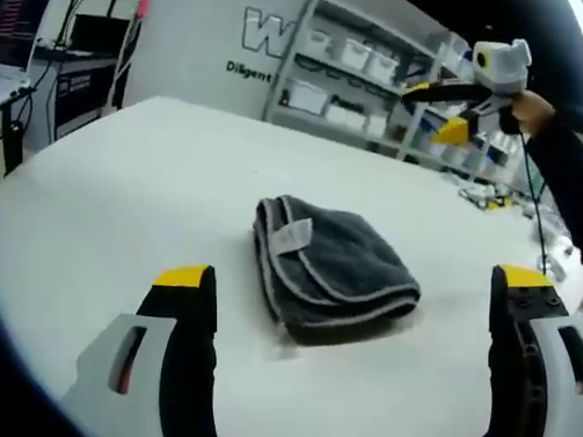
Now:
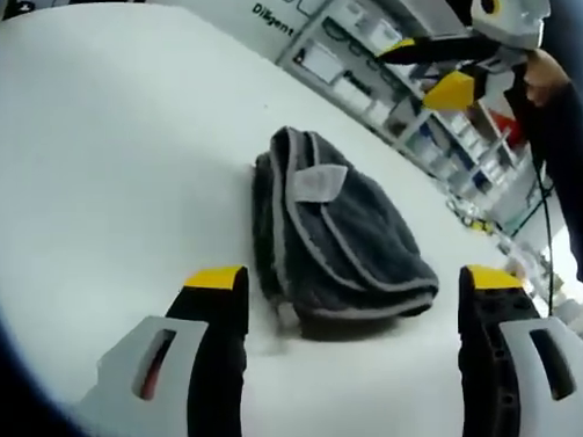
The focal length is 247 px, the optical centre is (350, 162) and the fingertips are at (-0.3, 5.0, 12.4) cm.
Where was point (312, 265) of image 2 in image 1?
[291, 295]
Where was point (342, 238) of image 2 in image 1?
[315, 271]
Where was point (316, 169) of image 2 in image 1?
[288, 227]
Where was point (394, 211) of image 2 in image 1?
[373, 234]
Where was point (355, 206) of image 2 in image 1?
[329, 243]
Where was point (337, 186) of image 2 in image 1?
[307, 235]
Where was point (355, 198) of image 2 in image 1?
[330, 236]
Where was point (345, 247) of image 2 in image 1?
[317, 277]
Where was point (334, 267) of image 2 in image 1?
[309, 293]
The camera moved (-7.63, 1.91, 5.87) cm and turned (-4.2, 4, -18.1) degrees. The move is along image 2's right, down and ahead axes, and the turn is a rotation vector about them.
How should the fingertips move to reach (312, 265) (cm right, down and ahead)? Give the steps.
In image 1: (291, 295)
Lens distortion: too large to triangulate
Depth by eye ~ 14.1 cm
Right of the camera ~ -2.3 cm
Down from the camera ~ 6.4 cm
From the fingertips = (right, down, depth) - fingertips = (-2.3, 6.4, 14.1) - (-0.3, 5.0, 12.4) = (-2.0, 1.4, 1.7) cm
Would the fingertips close on that exact spot? no
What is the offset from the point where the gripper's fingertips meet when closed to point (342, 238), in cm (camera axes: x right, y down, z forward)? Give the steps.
In image 1: (315, 271)
Lens distortion: too large to triangulate
Depth by eye ~ 17.6 cm
Right of the camera ~ -0.6 cm
Down from the camera ~ 5.6 cm
From the fingertips = (right, down, depth) - fingertips = (-0.6, 5.6, 17.6) - (-0.3, 5.0, 12.4) = (-0.3, 0.6, 5.2) cm
Would the fingertips close on that exact spot? no
